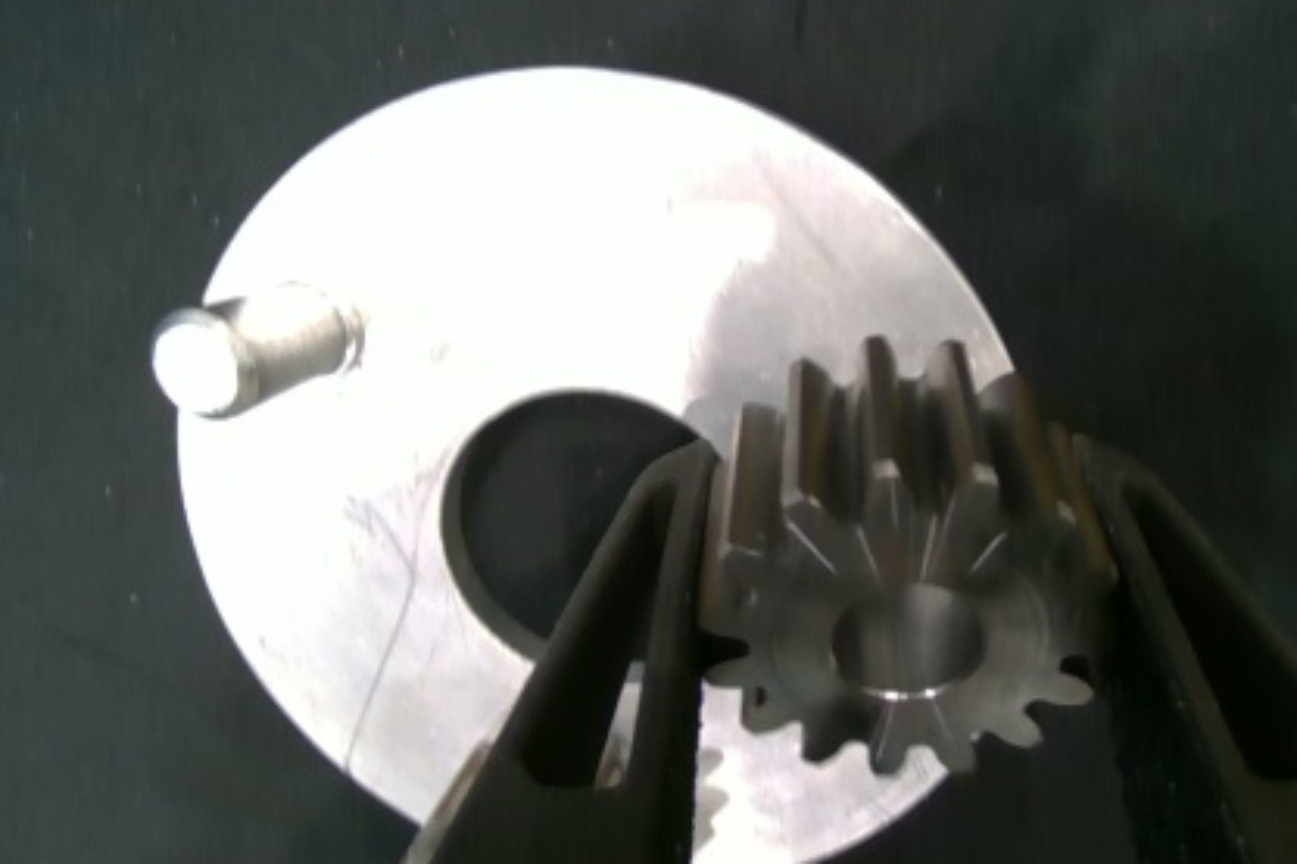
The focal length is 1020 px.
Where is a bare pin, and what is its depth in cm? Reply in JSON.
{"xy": [250, 354], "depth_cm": 12.6}
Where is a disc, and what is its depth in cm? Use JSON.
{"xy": [500, 241], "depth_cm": 14.4}
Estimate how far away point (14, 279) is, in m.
0.16
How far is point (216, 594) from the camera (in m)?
0.17
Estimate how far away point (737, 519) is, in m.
0.10
